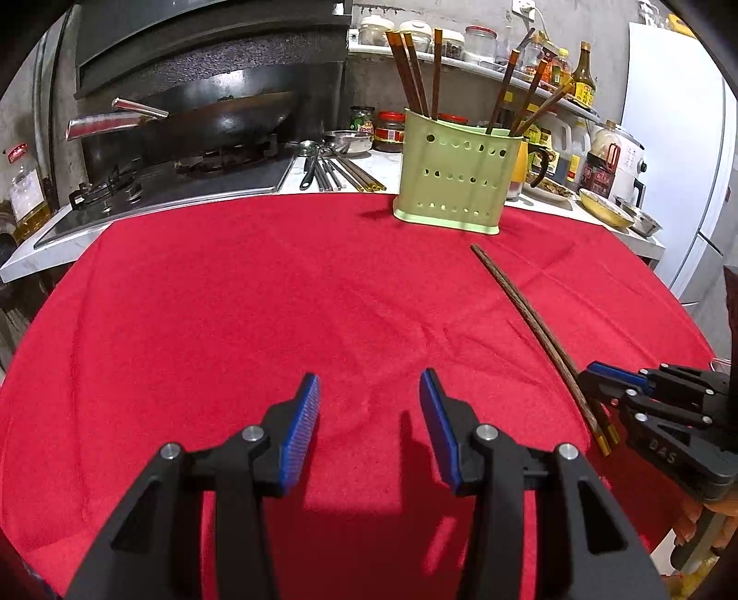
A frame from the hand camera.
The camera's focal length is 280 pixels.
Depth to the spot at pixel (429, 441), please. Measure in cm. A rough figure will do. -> 14 cm
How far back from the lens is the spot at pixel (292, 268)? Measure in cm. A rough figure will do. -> 24 cm
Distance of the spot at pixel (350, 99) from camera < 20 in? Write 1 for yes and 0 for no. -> 0
